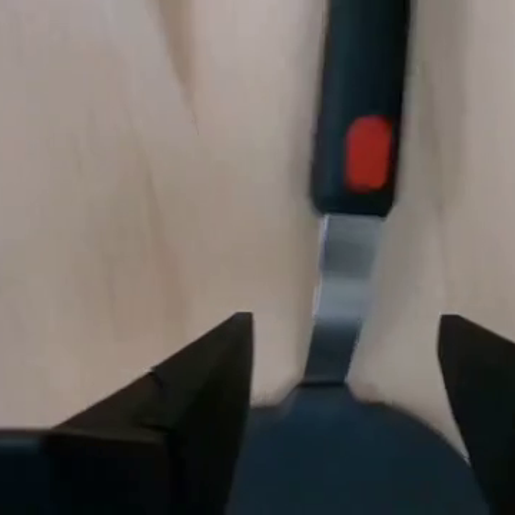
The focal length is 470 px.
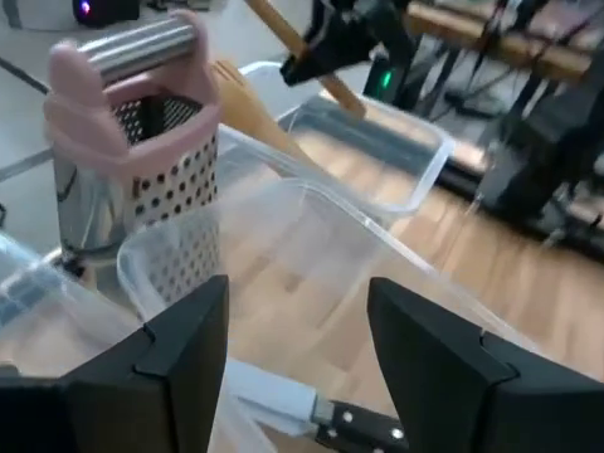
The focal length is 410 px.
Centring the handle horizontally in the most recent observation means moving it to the right.
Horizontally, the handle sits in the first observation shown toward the right.
